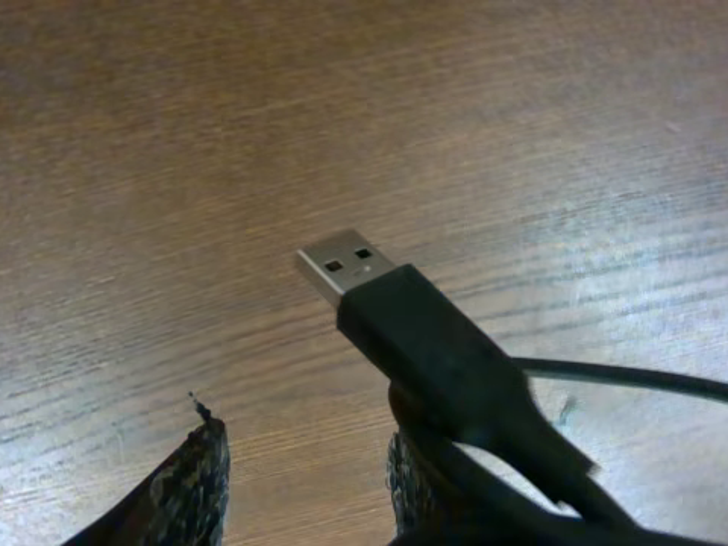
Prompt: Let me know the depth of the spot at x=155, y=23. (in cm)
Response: I'd say 13.0 centimetres.

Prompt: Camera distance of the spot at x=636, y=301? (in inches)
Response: The camera is 7.8 inches from the spot at x=636, y=301.

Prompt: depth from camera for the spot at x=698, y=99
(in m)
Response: Depth: 0.172 metres.

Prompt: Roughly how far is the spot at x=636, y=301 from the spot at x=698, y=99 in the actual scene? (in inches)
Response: Estimated: 2.9 inches.

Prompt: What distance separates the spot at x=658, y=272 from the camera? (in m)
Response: 0.196 metres from the camera.

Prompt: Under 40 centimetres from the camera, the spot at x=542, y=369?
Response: yes

